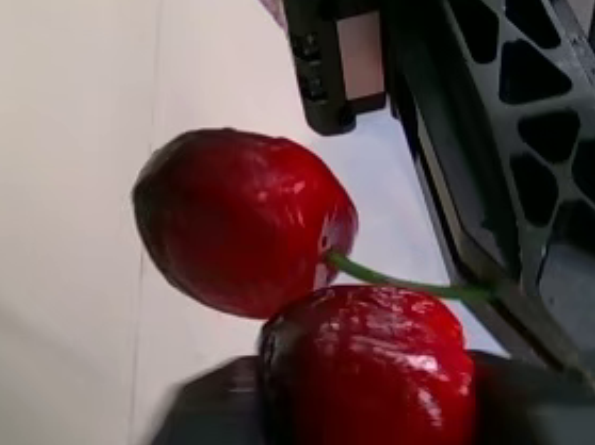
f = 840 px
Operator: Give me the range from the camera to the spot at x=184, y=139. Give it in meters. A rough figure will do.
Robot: 0.11
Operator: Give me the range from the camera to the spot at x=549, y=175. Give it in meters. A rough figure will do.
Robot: 0.11
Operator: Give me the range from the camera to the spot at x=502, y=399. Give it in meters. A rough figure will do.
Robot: 0.09
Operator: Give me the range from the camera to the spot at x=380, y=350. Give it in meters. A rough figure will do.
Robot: 0.09
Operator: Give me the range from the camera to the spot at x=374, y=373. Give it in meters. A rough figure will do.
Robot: 0.09
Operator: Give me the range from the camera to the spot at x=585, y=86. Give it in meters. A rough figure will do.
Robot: 0.12
